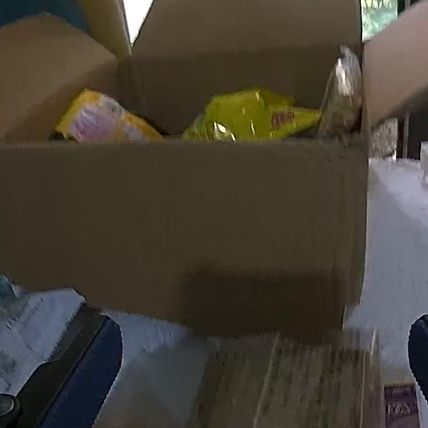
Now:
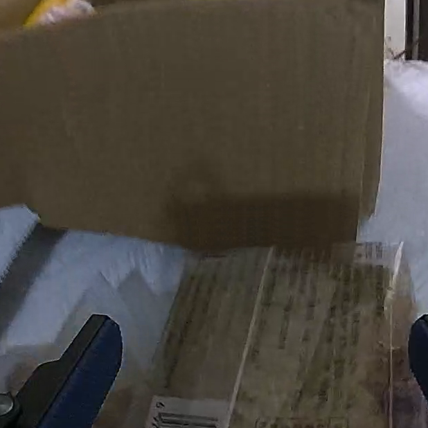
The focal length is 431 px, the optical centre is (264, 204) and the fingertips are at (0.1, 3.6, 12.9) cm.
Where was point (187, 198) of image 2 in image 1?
[206, 290]
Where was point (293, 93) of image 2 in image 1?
[295, 218]
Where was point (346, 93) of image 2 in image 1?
[337, 219]
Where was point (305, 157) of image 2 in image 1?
[302, 265]
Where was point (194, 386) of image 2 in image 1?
out of view
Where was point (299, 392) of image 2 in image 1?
out of view
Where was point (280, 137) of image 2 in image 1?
[285, 250]
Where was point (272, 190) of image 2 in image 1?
[275, 288]
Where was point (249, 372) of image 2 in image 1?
[262, 422]
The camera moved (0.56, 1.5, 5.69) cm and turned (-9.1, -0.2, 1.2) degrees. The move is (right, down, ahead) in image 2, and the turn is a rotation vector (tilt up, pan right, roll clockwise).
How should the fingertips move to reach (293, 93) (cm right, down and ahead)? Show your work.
In image 1: (295, 218)
Lens distortion: small
Corrected for the turn = (295, 218) rotated by (9.1, 0.2, -1.2) degrees = (296, 149)
Disparity in y = 149 − 93 = 56 px
Pixels from centre = 149 − 204 = -55 px
Depth = (focal length × move down − pixels from centre × move ahead) / disparity = (431 × 1.5 − (-55) × 5.69) / 56 = (646.5 − (-312.95)) / 56 = 959.45 / 56 = 17.1 cm
Right of the camera = (x − centre x) × depth / focal length = (293 − 264) × 17.1 / 431 = 1.2 cm
Down from the camera = (y − centre y) × depth / focal length = (93 − 204) × 17.1 / 431 = -4.4 cm
Offset = (right, down, depth) − fingertips = (1.2, -4.4, 17.1) − (0.1, 3.6, 12.9) = (1.1, -8.0, 4.2) cm
Between the fingers? no
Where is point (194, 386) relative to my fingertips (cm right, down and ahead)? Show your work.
In image 1: out of view, so can't triangulate
Depth ≈ 11.6 cm
Right of the camera ≈ -2.0 cm
Down from the camera ≈ 5.3 cm
Offset = (right, down, depth) − fingertips = (-2.0, 5.3, 11.6) − (0.1, 3.6, 12.9) = (-2.1, 1.7, -1.3) cm
Between the fingers? maybe
